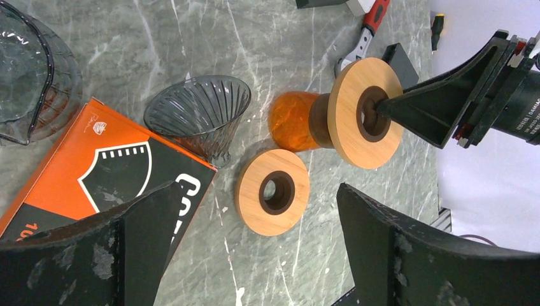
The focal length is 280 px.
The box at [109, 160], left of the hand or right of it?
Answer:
left
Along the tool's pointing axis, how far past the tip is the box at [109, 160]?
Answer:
About 6.0 cm, forward only.
